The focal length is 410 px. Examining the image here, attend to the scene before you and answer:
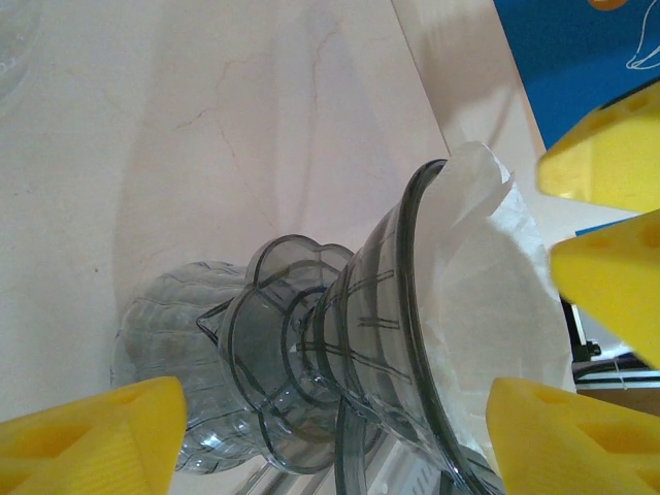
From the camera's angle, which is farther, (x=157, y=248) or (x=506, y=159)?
(x=506, y=159)

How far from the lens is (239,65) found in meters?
0.33

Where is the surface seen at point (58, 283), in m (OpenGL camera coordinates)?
(-0.128, -0.017, -0.189)

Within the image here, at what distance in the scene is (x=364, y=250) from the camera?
0.12m

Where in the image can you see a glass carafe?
(175, 330)

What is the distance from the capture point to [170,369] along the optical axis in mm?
174

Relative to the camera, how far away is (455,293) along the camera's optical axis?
0.16 metres

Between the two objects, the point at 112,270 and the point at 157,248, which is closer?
the point at 112,270

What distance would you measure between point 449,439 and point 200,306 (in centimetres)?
12.9

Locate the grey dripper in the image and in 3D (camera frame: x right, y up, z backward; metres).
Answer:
(376,309), at (0.012, -0.016, -0.103)

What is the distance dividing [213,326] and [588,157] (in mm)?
156

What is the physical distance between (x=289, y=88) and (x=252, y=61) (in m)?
0.04

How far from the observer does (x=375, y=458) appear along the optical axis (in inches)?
13.03

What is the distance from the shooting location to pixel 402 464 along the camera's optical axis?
0.35 metres

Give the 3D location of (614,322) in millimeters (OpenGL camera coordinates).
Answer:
(74, -20, -105)

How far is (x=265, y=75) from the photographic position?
0.35 m

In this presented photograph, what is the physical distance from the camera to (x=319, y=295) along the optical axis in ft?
0.57

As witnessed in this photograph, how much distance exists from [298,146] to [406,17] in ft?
1.49
